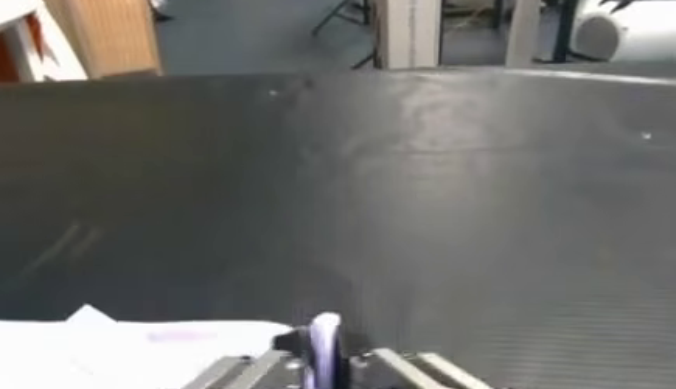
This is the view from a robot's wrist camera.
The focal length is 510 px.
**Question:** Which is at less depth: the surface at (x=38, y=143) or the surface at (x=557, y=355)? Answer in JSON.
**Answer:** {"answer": "surface at (x=557, y=355)"}

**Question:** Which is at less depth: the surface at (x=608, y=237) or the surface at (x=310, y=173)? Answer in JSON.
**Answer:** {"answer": "surface at (x=608, y=237)"}

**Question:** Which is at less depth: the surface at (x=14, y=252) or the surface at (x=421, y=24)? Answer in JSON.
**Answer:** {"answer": "surface at (x=14, y=252)"}

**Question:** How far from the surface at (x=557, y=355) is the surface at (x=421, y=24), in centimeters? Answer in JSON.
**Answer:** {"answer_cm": 103.1}

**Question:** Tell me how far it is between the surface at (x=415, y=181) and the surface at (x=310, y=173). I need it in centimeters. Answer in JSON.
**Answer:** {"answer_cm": 7.0}

